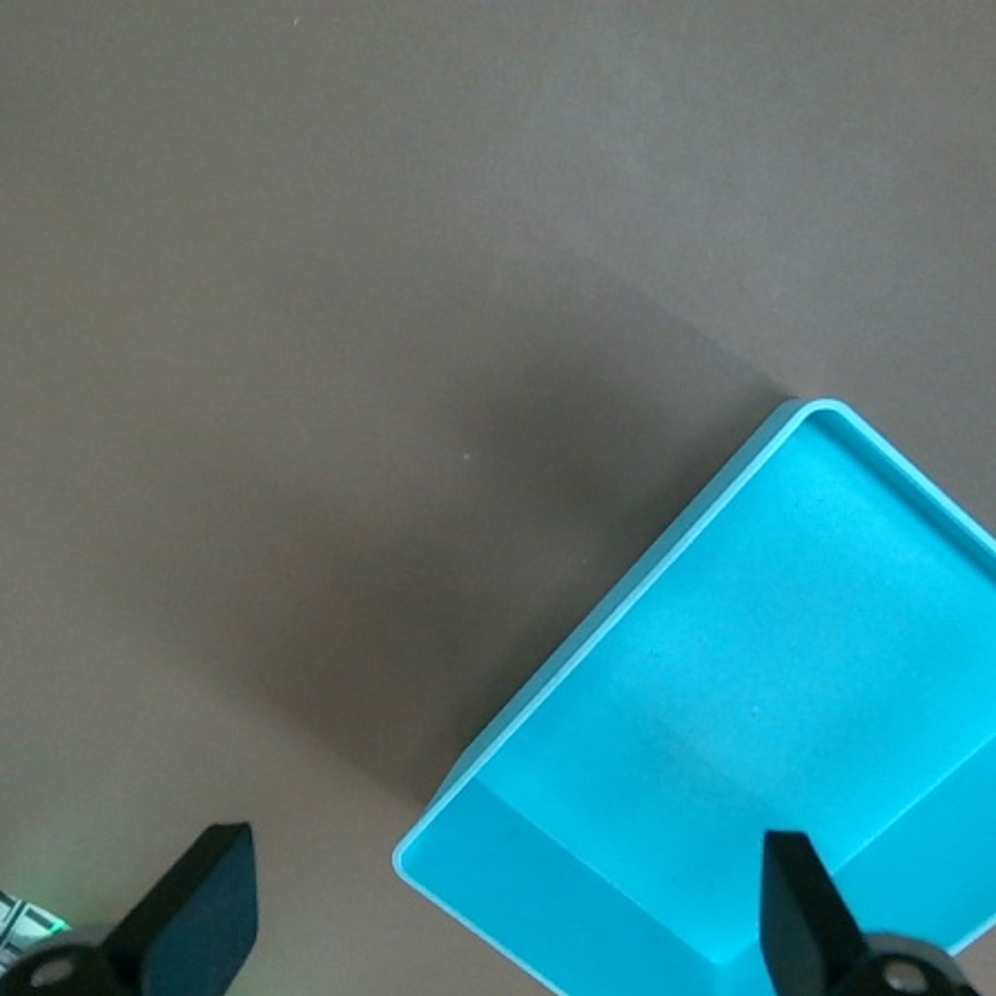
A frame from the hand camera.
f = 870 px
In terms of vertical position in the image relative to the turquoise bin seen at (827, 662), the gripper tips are further down.
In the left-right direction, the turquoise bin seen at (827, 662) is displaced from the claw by 6 inches right.
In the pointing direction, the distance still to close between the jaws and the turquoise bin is 13 inches.
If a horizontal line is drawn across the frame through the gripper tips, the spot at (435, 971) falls below it.
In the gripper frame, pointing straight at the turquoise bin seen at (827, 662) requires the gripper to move down.
